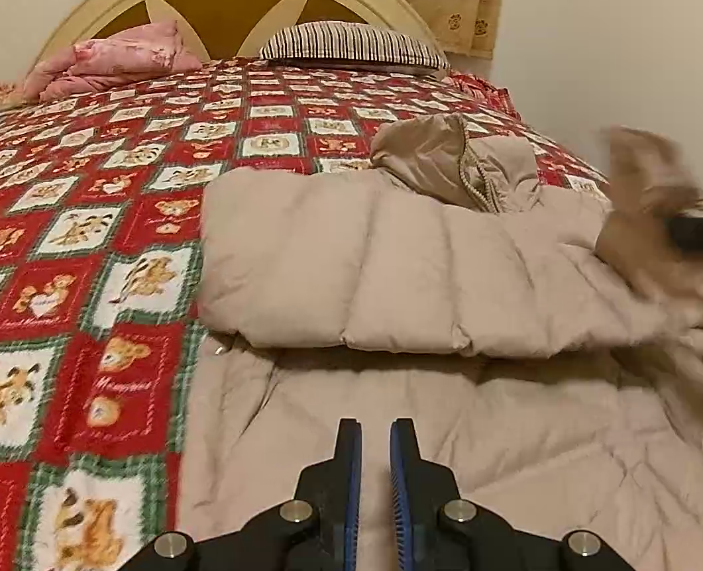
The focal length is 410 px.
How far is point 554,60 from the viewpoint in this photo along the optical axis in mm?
1623

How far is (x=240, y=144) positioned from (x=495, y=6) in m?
1.55

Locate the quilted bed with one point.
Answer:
[36, 238]

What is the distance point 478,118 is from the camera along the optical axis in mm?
878

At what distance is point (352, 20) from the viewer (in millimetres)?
1436

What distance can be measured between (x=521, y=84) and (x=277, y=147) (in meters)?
1.68

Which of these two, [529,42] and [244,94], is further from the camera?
[529,42]

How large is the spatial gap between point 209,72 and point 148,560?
139.4cm

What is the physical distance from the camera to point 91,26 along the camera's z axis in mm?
1226

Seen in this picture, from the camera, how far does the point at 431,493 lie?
0.284 ft

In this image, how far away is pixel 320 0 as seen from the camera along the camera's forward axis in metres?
1.37

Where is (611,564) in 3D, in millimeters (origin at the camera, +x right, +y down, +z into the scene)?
(50, 52, 54)

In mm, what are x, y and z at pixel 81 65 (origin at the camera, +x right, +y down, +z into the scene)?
(-886, -743, 1005)

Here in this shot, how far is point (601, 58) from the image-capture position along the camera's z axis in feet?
4.50

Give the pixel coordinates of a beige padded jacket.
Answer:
(433, 291)

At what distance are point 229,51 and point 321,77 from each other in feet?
2.14

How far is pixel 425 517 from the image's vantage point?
7.9 centimetres

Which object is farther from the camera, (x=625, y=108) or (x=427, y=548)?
(x=625, y=108)

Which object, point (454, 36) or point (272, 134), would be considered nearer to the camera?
point (272, 134)
